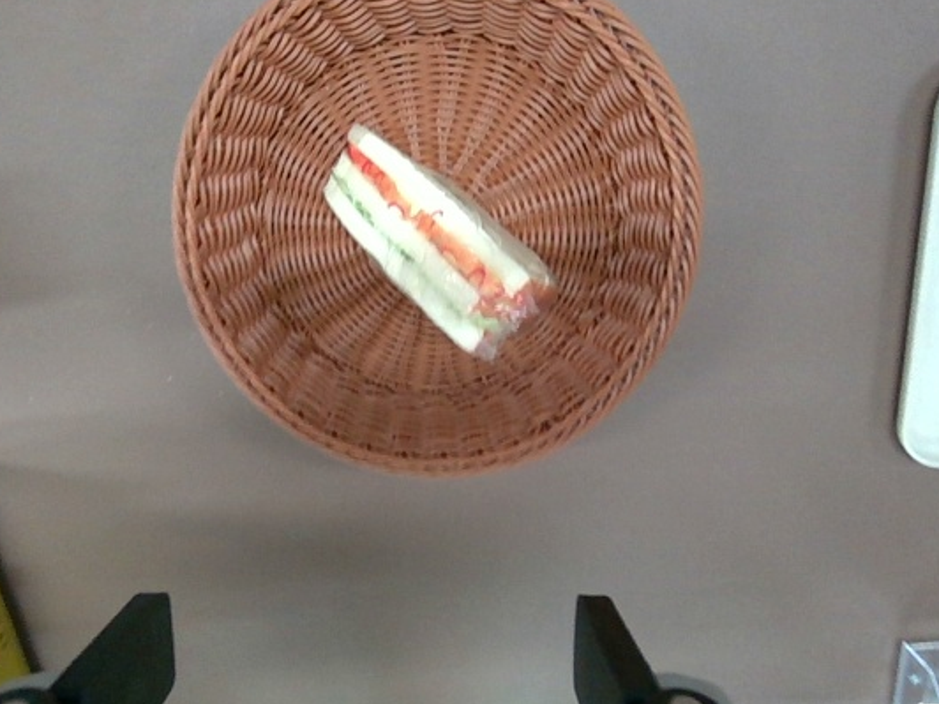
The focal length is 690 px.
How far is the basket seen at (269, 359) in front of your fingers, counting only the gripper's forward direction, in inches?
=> 10.7 in.
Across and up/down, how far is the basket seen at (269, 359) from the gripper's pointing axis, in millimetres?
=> 87 mm to the left, then 24 mm up.
